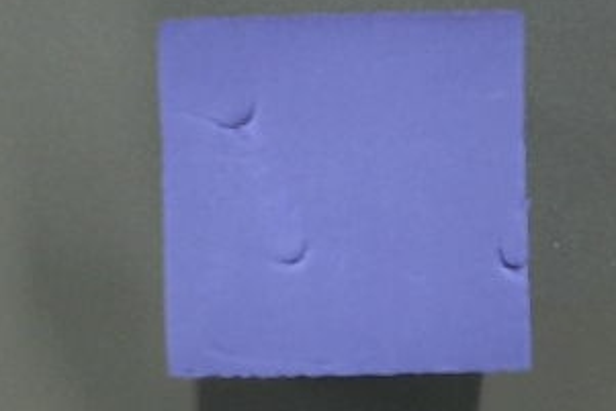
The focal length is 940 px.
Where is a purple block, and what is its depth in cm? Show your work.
Location: (346, 150)
Endpoints: (164, 198), (525, 190)
Size in the image = √((525 - 164)² + (198 - 190)²) = 361 px
Physical size ≈ 6.0 cm
Depth = focal length × physical size / size in the image = 940 × 6.0 / 361 = 15.6 cm
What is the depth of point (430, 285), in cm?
15.8
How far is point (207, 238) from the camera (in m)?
0.159
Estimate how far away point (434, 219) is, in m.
0.158
